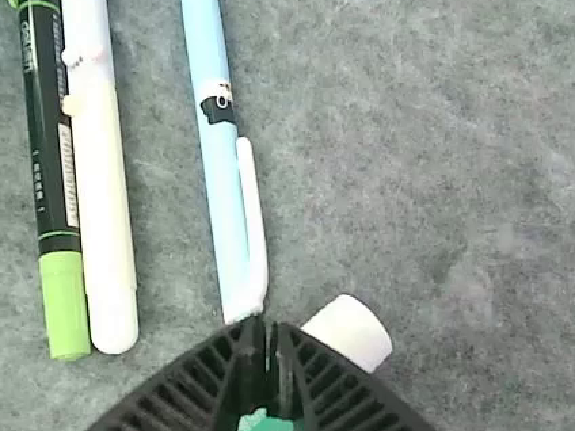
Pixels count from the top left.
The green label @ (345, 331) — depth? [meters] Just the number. 0.140
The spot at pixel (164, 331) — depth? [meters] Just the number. 0.158
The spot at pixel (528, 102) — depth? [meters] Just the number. 0.199
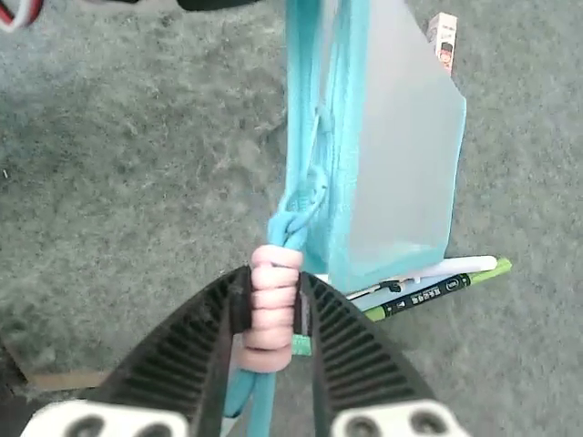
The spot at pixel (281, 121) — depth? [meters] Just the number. 0.299
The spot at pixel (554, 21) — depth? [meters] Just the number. 0.371
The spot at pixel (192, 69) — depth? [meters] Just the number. 0.283
